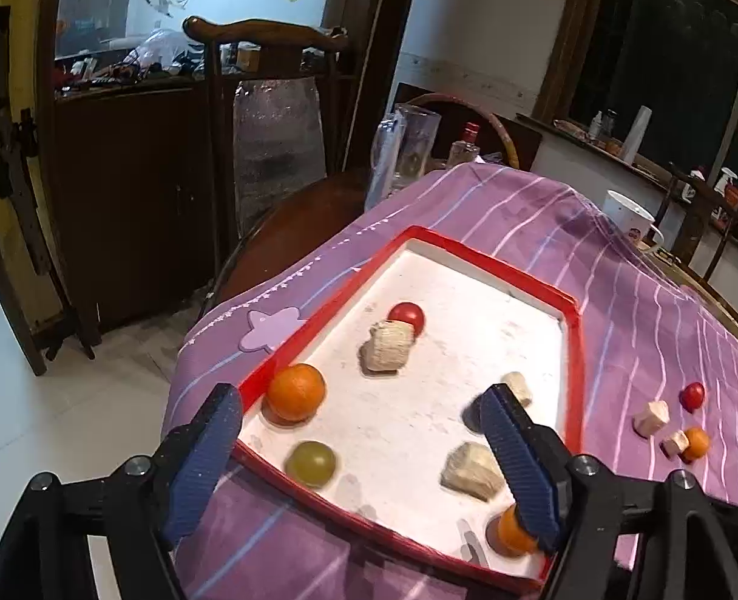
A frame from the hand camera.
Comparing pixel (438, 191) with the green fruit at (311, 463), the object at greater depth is pixel (438, 191).
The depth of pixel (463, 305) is 0.353m.
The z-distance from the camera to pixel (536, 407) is 0.269m.
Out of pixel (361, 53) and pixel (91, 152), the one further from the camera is pixel (361, 53).
